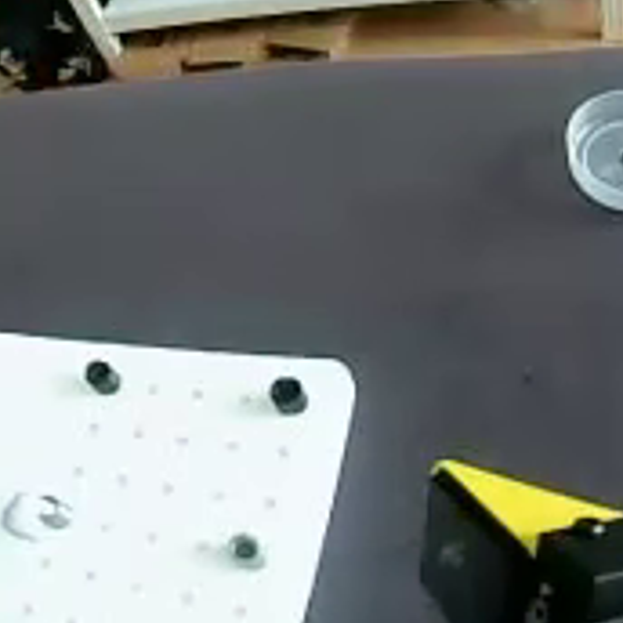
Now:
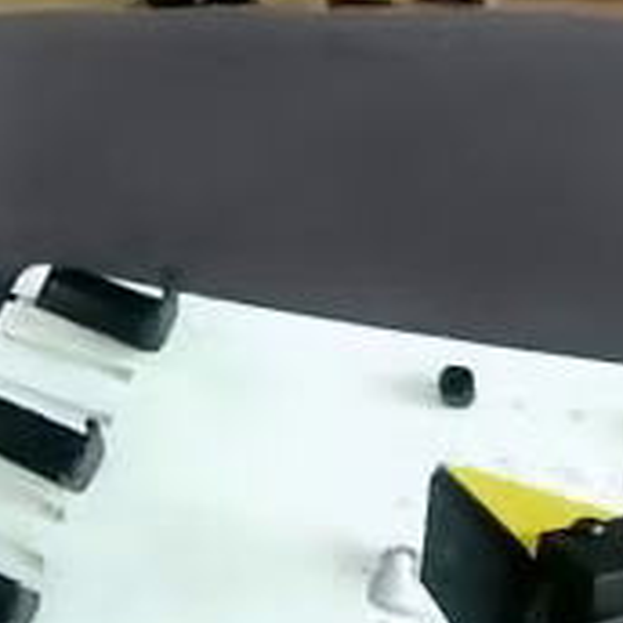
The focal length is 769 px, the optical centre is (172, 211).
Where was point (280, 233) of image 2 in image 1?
[5, 277]
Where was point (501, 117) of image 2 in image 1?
[180, 166]
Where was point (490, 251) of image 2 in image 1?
[155, 274]
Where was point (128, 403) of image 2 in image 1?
out of view
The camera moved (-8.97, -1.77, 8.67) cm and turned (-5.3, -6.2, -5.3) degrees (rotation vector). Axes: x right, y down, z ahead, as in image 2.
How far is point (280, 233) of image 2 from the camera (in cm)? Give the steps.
Same point in image 1: (5, 277)
Lens distortion: small
Corrected for the turn = (5, 277) rotated by (5.3, 6.2, 5.3) degrees = (89, 194)
Shift in x = 89 − 280 = -191 px
Pixels from centre = 89 − 172 = -83 px
Depth = (focal length × move right − pixels from centre × move ahead) ÷ shift = (769 × (-8.97) − (-83) × 8.67) ÷ (-191) = (-6897.93 − (-719.61)) ÷ (-191) = -6178.32 ÷ (-191) = 32.3 cm
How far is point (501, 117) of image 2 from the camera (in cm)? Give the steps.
Same point in image 1: (180, 166)
Lens distortion: too large to triangulate
Estimated depth ≈ 30.5 cm
